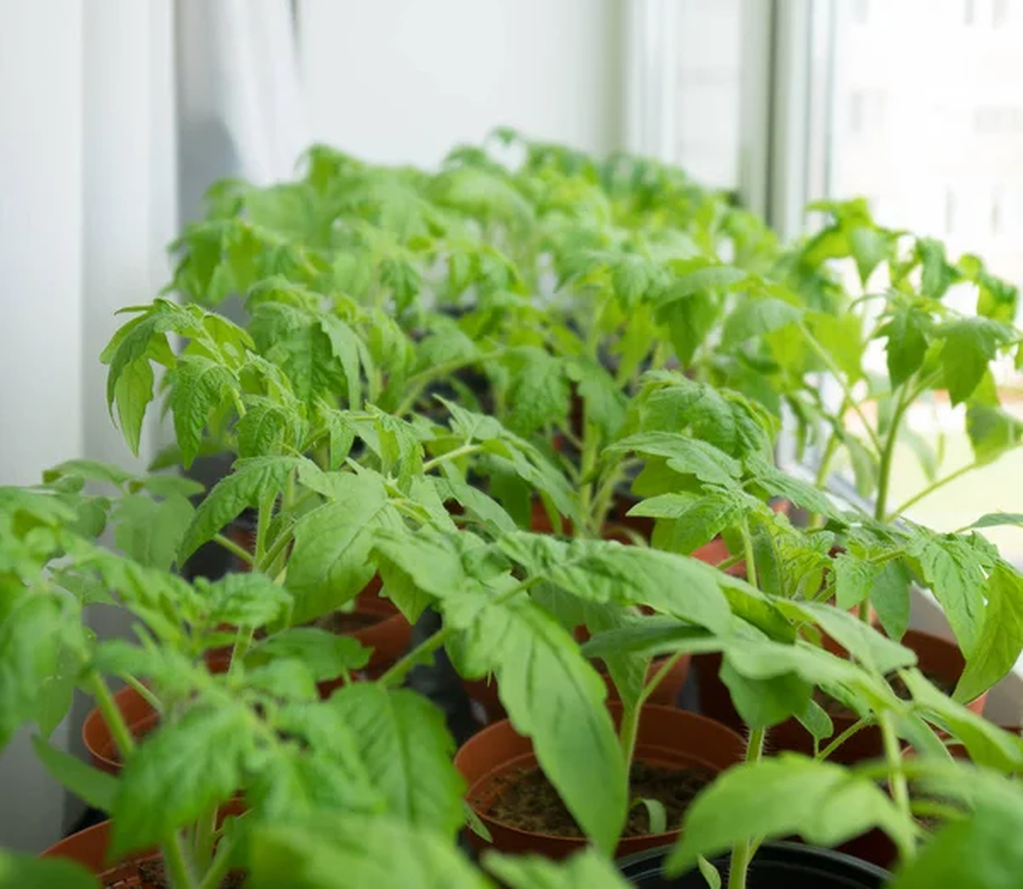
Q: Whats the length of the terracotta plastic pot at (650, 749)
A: 108 mm
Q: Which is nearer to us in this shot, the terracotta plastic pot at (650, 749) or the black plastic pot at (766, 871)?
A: the black plastic pot
